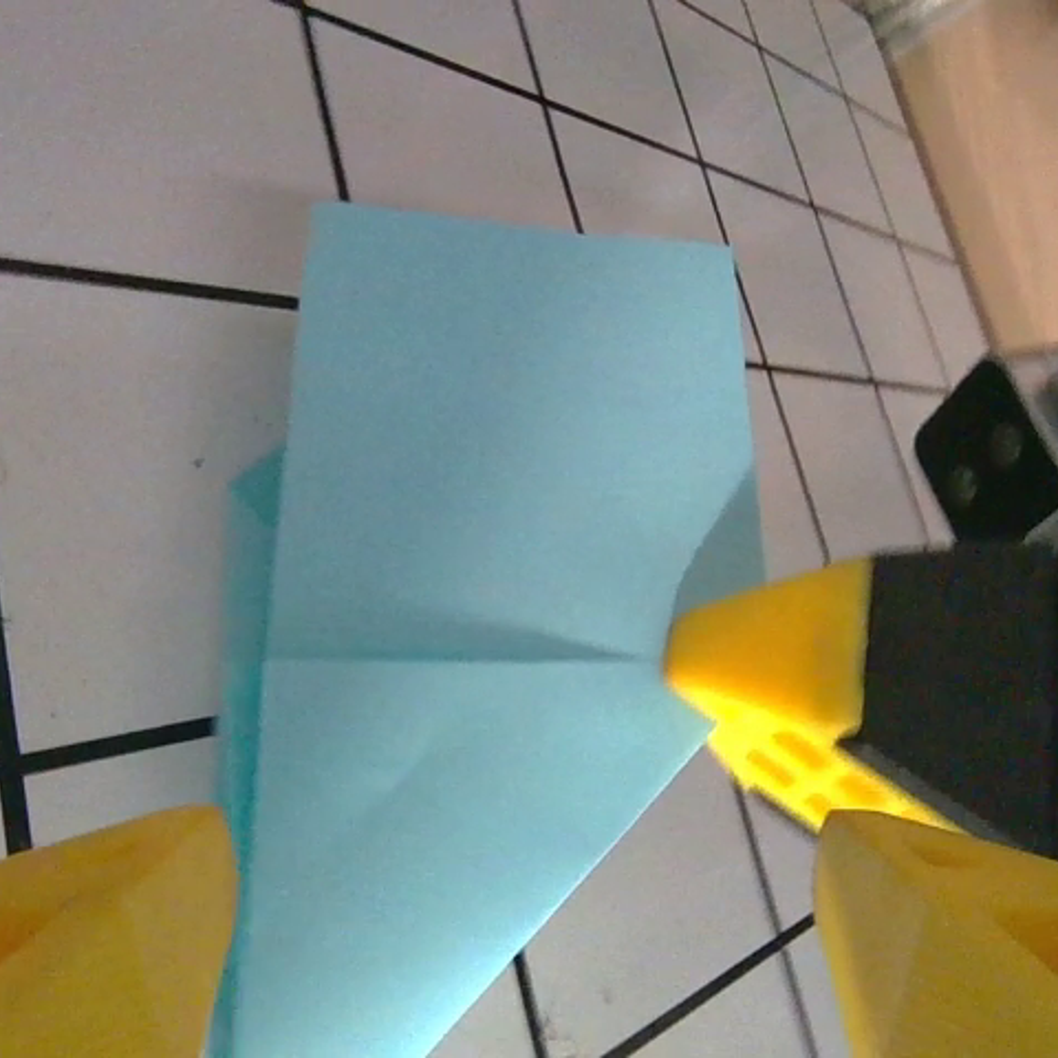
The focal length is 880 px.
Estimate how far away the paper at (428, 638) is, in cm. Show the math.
True size ~ 9.1 cm
Endpoints: (230, 628), (662, 650)
Size in the image = sqrt((662 - 230)**2 + (650 - 628)**2) = 433 px
Depth = focal length * true size / size in the image = 880 * 9.1 / 433 = 18.5 cm
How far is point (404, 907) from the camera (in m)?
0.15
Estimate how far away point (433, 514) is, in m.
0.17
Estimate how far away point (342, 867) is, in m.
0.15
